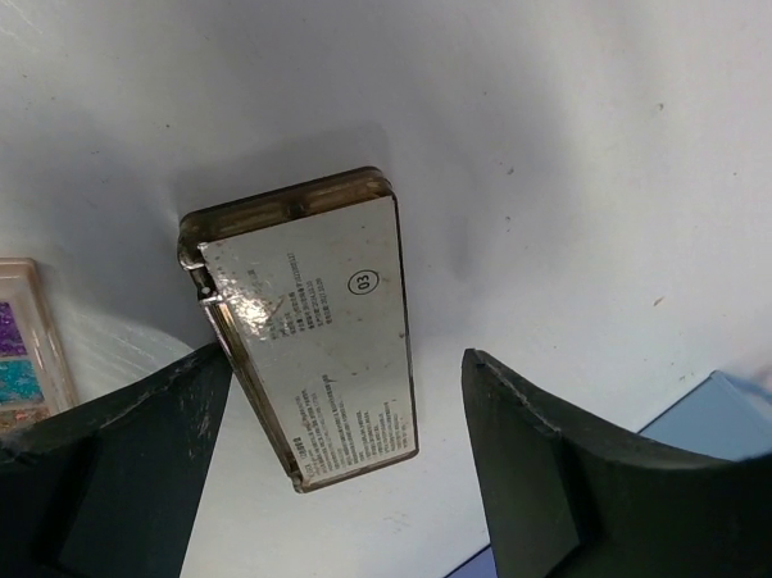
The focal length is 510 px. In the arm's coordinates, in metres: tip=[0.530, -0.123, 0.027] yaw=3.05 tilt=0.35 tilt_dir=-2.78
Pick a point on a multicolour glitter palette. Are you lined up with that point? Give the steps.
Multicolour glitter palette: at (9, 374)
Where the gripper would land: (341, 355)
Offset right in the image ≈ -0.086 m
Offset up in the image ≈ 0.013 m, ignoring height (the point only appears below the landing spot because of the viewpoint)
Image right, in the arm's axes = (cos(yaw), sin(yaw)) = (cos(3.05), sin(3.05)) = (-0.996, 0.091)
Image up, in the arm's axes = (-sin(yaw), cos(yaw)) = (-0.091, -0.996)
Move = offset right * image right + offset up * image up = -0.086 * (-0.996, 0.091) + 0.013 * (-0.091, -0.996) = (0.084, -0.021) m
Goal = tip + move = (0.530, -0.123) + (0.084, -0.021) = (0.614, -0.144) m
Distance to move = sqrt(0.084^2 + (-0.021)^2) = 0.087 m
Lined up (within 0.02 m)? 0.087 >= 0.02, so no
